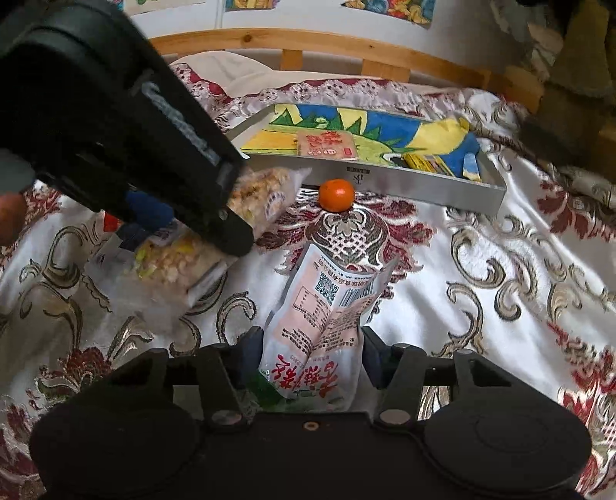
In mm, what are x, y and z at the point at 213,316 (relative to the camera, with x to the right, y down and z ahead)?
(-66, 34, 183)

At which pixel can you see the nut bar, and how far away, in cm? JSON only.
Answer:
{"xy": [172, 264], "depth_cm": 12.6}

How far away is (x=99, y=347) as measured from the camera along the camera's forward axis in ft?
0.49

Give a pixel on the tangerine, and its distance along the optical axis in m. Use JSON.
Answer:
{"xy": [336, 195], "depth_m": 0.252}

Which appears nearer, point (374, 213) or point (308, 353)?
point (308, 353)

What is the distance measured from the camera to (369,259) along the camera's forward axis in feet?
0.78

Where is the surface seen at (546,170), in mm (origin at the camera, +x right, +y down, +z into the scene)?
(370, -150, 323)

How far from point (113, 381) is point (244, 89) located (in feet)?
2.04

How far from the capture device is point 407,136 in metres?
0.44

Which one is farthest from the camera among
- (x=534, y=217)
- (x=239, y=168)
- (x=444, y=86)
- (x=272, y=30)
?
(x=444, y=86)

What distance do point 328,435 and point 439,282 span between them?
20.5 cm

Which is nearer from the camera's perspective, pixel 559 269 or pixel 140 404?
pixel 140 404

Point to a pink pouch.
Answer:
(327,308)

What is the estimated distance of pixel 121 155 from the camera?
65 millimetres

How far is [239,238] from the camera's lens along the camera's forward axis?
14.2 centimetres

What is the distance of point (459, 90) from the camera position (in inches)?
20.33

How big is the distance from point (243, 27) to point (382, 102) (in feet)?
1.34

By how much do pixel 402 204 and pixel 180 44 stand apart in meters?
0.67

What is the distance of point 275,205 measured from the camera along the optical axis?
0.18m

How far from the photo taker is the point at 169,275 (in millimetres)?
126
